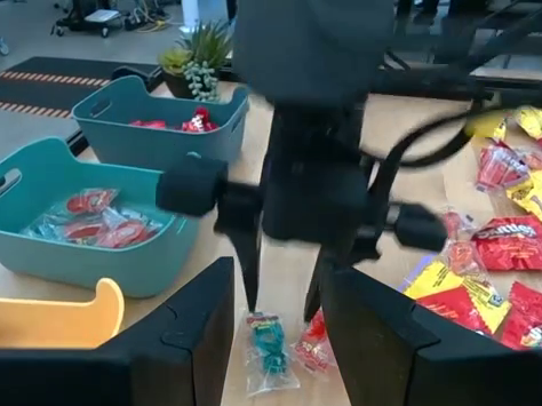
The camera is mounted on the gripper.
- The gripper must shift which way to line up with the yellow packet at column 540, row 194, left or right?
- Right
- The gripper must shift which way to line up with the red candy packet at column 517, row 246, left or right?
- Right
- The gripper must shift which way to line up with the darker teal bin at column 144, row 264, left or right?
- Left
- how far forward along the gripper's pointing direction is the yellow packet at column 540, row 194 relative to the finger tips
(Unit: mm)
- Approx. 285 mm
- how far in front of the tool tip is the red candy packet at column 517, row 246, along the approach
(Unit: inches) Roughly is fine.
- Approx. 9 in
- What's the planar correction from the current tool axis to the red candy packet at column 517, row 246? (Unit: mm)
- Right: 244 mm, down: 97 mm
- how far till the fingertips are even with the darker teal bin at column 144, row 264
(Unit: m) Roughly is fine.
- Approx. 0.16 m
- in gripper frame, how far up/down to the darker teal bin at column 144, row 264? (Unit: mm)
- Down: 85 mm
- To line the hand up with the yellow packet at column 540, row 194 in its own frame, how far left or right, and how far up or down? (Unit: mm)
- Right: 305 mm, down: 66 mm
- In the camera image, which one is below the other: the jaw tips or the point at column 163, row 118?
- The jaw tips
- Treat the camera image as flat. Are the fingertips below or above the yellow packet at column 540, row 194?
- Below
